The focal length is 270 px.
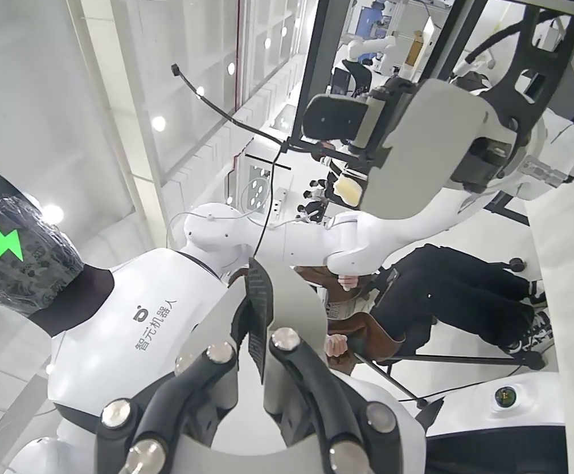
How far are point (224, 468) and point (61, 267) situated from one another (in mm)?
441

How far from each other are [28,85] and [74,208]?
3.723 feet

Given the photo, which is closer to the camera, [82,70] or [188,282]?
[188,282]

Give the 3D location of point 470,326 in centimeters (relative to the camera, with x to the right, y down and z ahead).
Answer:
(57.6, 28.7, 87.7)

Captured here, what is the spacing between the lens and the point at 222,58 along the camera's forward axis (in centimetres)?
410.2

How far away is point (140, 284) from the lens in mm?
362

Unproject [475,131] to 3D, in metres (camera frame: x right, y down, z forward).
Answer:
(0.091, -0.050, 0.140)

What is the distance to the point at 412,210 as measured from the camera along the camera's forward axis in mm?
165

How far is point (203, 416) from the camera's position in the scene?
6.7 centimetres

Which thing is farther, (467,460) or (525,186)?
(467,460)

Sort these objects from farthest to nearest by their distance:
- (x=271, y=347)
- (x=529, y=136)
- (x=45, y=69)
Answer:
(x=45, y=69)
(x=529, y=136)
(x=271, y=347)

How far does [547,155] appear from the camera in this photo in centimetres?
20.3

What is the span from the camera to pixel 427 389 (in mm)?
1144

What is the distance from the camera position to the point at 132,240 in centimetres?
311.0

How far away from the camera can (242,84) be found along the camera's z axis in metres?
4.672

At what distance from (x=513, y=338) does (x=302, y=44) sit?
606.5 cm

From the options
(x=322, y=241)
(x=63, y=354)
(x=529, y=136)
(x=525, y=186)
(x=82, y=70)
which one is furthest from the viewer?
(x=82, y=70)

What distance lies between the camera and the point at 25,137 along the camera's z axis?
2.075 metres

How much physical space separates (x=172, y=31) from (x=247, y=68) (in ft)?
5.739

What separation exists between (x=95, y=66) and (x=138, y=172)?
1.033 metres

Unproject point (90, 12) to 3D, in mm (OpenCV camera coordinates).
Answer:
(-1674, -1945, 2196)

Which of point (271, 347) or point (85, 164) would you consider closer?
point (271, 347)

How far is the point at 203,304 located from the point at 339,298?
0.749 metres
